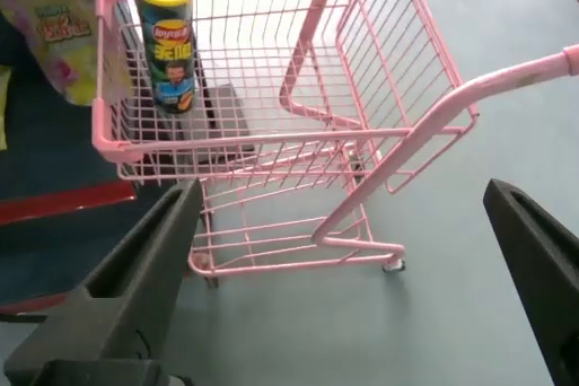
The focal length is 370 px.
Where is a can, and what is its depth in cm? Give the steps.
Pixel: (168, 75)
Edge pixels: (146, 57), (192, 54)
Span in pixels = √((192 - 146)² + (57 - 54)²) = 46 px
Physical span ≈ 5.9 cm
Depth = focal length × physical span / span in pixels = 370 × 5.9 / 46 = 47.5 cm
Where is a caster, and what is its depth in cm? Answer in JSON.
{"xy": [391, 269], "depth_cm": 112.3}
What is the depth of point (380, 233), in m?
1.216
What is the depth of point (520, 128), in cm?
146.2
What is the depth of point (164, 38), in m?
0.468
